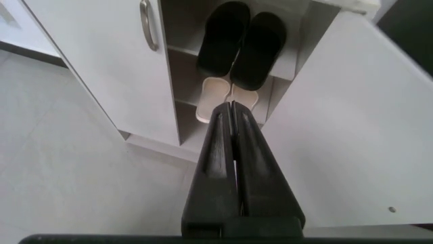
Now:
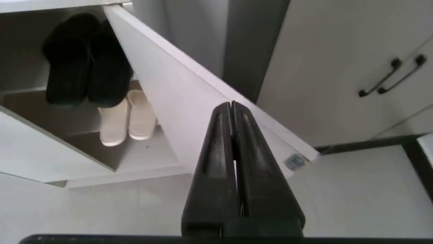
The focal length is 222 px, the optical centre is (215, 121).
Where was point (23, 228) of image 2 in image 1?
[82, 160]
